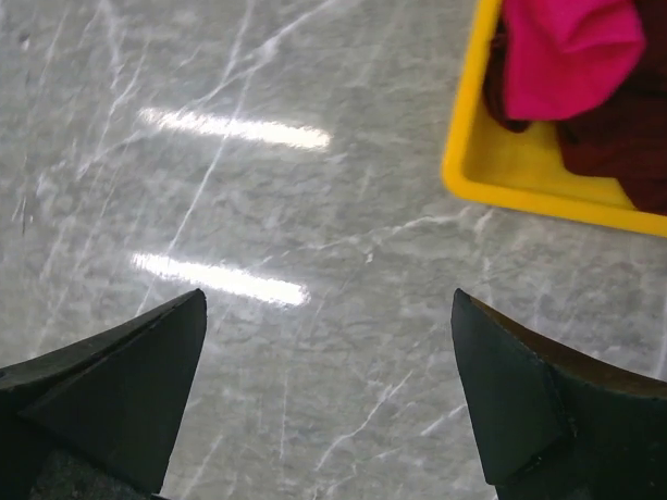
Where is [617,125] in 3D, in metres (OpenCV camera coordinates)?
(0.184, -0.081, 0.271)

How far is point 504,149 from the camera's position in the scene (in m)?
0.310

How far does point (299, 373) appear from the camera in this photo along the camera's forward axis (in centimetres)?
37.6

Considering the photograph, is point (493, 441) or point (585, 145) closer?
point (493, 441)

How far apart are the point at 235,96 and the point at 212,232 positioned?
11.6 cm

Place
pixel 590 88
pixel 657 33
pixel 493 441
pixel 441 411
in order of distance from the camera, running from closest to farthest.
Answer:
1. pixel 493 441
2. pixel 590 88
3. pixel 657 33
4. pixel 441 411

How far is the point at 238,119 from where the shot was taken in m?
0.355

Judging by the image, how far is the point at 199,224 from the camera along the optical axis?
37.6cm

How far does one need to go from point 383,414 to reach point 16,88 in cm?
44.5

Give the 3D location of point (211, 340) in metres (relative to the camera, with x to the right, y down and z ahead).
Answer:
(-0.111, 0.082, 0.390)

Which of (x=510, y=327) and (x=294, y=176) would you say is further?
(x=294, y=176)

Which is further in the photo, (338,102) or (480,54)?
(338,102)

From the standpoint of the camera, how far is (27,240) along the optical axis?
16.49 inches

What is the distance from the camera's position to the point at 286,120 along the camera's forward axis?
0.346 m

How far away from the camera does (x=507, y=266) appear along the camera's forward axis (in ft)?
1.067

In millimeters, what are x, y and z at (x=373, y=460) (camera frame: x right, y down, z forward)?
(35, 184, 373)

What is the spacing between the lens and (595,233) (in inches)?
12.14

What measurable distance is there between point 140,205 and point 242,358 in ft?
0.539

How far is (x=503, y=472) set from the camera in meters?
0.100

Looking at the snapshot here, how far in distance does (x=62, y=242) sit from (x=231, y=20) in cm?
26.0

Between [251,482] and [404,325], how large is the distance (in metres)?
0.214

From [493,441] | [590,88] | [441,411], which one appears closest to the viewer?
[493,441]

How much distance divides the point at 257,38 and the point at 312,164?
4.34 inches
